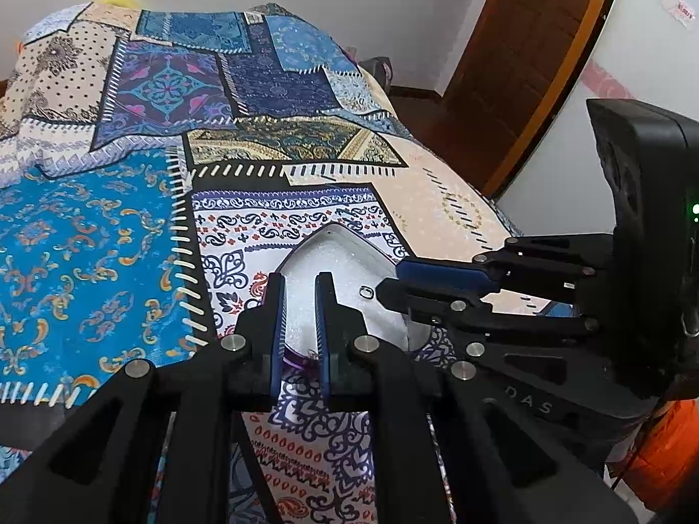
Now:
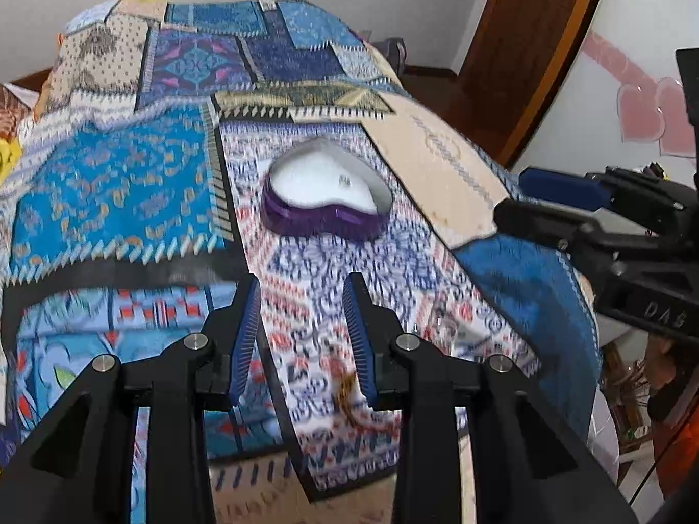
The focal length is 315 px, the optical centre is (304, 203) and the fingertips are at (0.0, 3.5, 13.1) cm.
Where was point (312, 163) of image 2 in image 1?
[323, 266]
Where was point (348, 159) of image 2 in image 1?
[366, 252]
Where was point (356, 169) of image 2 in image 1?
[379, 269]
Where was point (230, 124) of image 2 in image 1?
[206, 191]
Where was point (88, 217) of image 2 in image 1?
[24, 332]
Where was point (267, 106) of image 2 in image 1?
[255, 161]
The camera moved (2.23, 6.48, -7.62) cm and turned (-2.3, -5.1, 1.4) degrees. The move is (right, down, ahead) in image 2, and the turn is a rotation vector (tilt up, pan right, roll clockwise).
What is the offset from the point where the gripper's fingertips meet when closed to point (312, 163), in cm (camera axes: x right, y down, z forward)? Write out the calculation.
In image 1: (323, 266)
Lens distortion: small
Without the rotation = (323, 266) rotated by (2.3, 5.1, -1.4) degrees = (353, 253)
Parallax in y = 253 - 163 = 90 px
Pixels from centre = 253 - 203 = 50 px
Depth = (focal length * move down - pixels from centre * move ahead) / parallax = (315 * 6.48 - 50 * (-7.62)) / 90 = (2041.2 - (-381)) / 90 = 2422.2 / 90 = 26.9 cm
Right of the camera = (x - centre x) * depth / focal length = (312 - 304) * 26.9 / 315 = 0.7 cm
Down from the camera = (y - centre y) * depth / focal length = (163 - 203) * 26.9 / 315 = -3.4 cm
Offset = (right, down, depth) - fingertips = (0.7, -3.4, 26.9) - (0.0, 3.5, 13.1) = (0.7, -6.9, 13.8) cm
Between the fingers? no
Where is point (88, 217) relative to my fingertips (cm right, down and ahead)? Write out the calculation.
In image 1: (24, 332)
Lens distortion: too large to triangulate
Depth by eye: about 21.0 cm
Right of the camera: about -17.4 cm
Down from the camera: about 1.1 cm
Offset = (right, down, depth) - fingertips = (-17.4, 1.1, 21.0) - (0.0, 3.5, 13.1) = (-17.4, -2.4, 7.9) cm
Between the fingers? no
